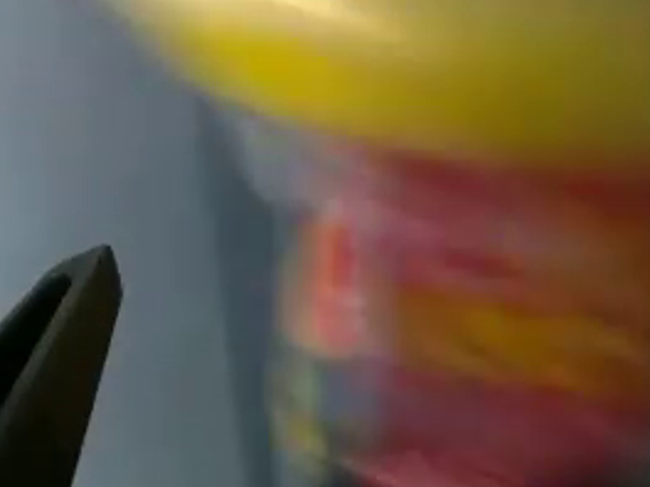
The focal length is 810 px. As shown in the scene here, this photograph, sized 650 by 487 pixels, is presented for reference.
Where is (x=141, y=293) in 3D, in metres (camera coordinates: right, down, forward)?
(-0.065, 0.019, 0.286)

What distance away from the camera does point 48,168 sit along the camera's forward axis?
13.03 inches

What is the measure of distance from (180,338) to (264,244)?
0.168 ft

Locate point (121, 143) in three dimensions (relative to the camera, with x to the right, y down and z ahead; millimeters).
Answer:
(-85, -41, 343)

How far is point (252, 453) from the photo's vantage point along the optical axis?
0.794ft

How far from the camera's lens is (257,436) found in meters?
0.247

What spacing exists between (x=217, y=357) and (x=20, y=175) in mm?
123

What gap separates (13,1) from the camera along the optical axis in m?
0.418

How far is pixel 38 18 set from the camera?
40.8 cm

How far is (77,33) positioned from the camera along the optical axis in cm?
39.9

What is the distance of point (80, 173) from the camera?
32.9 cm

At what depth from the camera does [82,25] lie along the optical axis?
1.324ft

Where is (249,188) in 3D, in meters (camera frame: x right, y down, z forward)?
(-0.030, -0.021, 0.325)

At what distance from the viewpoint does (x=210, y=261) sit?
11.69 inches
